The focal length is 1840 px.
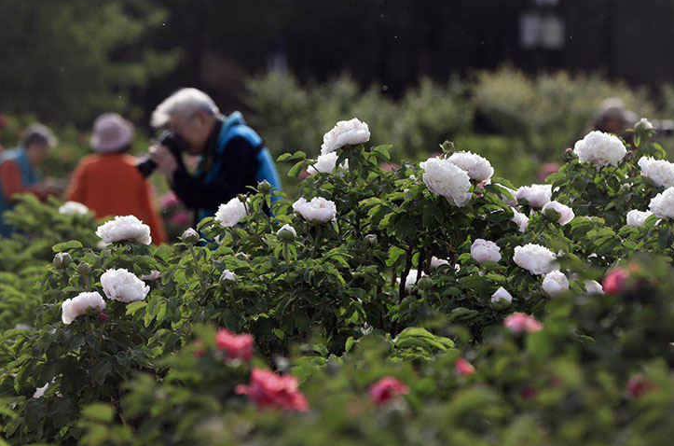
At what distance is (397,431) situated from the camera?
289 cm

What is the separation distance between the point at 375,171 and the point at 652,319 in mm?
2981

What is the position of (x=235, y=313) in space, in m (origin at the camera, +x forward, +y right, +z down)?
(5.38, -0.30, 0.26)

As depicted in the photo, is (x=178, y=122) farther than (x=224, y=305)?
Yes

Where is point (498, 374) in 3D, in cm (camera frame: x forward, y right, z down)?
(344, 30, 28)

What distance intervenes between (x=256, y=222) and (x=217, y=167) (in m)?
3.69

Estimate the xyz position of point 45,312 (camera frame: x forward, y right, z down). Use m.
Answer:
(5.96, -0.94, 0.29)

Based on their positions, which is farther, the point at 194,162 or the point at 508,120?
the point at 508,120

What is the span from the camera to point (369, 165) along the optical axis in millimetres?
6129

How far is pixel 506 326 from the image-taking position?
3622mm

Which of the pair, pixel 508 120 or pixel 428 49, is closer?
pixel 508 120

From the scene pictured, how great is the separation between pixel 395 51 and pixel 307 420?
59771 mm

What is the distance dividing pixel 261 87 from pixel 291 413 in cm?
2629

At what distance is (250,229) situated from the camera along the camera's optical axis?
20.3 ft

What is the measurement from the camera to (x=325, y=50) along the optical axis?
63468 millimetres

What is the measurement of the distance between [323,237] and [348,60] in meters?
56.7

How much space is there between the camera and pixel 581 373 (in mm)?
2958

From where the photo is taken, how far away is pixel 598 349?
131 inches

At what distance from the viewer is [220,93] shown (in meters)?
65.8

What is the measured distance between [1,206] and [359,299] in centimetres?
962

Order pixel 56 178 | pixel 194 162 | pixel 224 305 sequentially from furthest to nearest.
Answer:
1. pixel 56 178
2. pixel 194 162
3. pixel 224 305

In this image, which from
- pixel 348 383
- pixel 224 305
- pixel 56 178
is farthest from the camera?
pixel 56 178

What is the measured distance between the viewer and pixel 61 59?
1641 inches
